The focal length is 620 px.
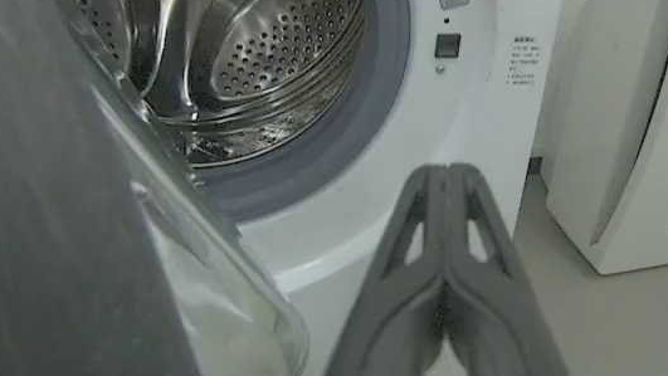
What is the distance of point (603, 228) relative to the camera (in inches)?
37.85

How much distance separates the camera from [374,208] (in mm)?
598

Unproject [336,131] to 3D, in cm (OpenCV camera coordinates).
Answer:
(0.2, -5.0, 56.1)

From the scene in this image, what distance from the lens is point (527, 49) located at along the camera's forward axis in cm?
51.4

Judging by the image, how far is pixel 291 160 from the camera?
1.879ft

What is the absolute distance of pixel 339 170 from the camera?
0.573m

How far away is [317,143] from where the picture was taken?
56.8 cm

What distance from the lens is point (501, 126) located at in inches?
21.80

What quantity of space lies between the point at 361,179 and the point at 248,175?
10.1cm

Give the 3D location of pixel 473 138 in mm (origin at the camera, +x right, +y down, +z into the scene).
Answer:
(127, -45, 560)

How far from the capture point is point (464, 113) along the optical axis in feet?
1.816

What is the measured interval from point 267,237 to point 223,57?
0.371 metres

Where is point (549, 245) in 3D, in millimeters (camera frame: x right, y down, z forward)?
(380, 107, 1065)

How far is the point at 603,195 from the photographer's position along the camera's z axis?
93.8 centimetres
